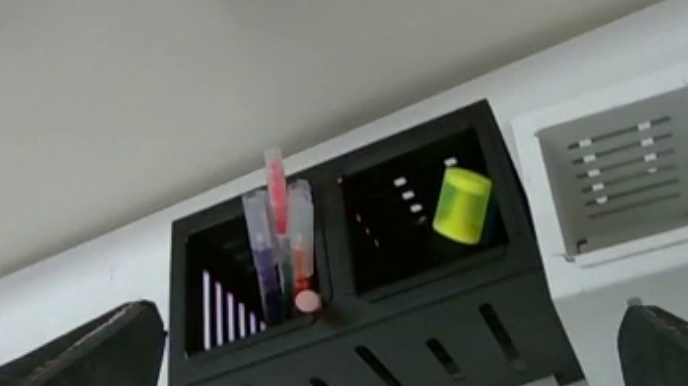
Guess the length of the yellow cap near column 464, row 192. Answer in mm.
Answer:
36 mm
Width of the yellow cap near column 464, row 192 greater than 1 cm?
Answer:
yes
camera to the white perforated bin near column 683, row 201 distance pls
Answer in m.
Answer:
0.422 m
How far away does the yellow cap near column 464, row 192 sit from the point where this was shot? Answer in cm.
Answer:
38.4 cm
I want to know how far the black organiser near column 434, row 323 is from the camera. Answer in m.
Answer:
0.357 m
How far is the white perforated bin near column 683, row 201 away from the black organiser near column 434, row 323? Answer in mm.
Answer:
164 mm
